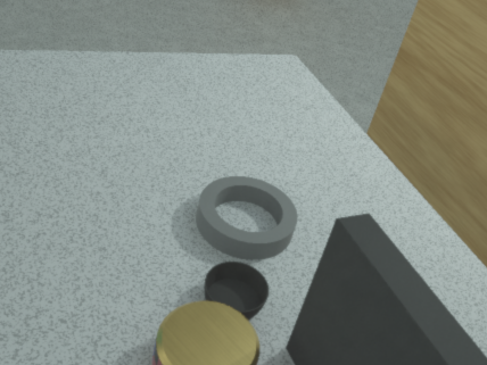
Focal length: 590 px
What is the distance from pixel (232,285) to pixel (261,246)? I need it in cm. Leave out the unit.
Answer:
5.2
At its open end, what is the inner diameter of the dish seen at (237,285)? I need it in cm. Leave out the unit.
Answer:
5.9
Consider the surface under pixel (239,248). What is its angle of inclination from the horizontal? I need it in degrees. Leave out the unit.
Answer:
90
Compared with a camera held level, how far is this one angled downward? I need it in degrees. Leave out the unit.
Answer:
37
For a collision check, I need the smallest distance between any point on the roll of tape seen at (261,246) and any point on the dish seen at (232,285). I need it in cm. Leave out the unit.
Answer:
2.6
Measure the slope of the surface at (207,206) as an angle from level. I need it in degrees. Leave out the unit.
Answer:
1
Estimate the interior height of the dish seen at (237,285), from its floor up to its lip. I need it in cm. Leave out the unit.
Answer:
1.9
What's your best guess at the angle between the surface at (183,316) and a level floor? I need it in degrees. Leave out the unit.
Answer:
0
